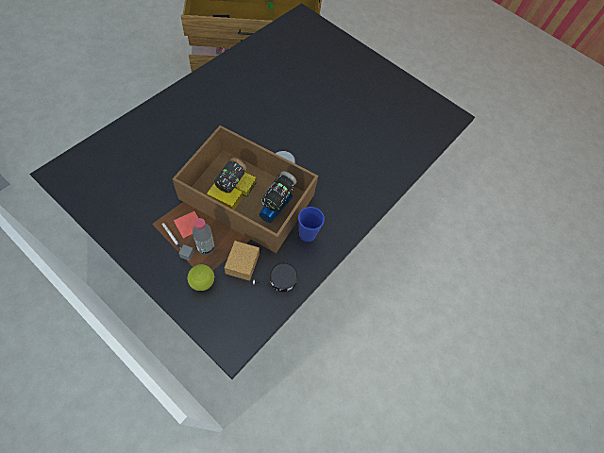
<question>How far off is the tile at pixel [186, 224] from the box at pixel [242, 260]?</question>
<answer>About 0.24 m.</answer>
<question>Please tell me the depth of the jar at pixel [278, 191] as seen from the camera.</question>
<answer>About 1.27 m.</answer>
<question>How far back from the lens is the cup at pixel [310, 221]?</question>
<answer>About 1.34 m.</answer>
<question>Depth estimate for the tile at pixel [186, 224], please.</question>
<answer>About 1.33 m.</answer>
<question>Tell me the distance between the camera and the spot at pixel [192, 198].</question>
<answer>About 1.31 m.</answer>
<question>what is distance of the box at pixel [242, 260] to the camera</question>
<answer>About 1.24 m.</answer>
